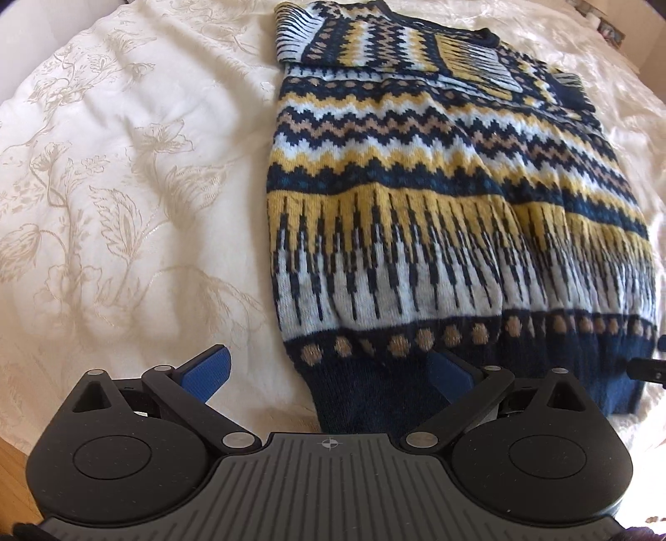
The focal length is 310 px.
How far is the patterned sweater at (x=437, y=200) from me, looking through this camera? 7.7 inches.
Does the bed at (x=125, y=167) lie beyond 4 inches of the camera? Yes.
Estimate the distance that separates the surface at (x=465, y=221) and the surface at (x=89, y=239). 10.5 inches.
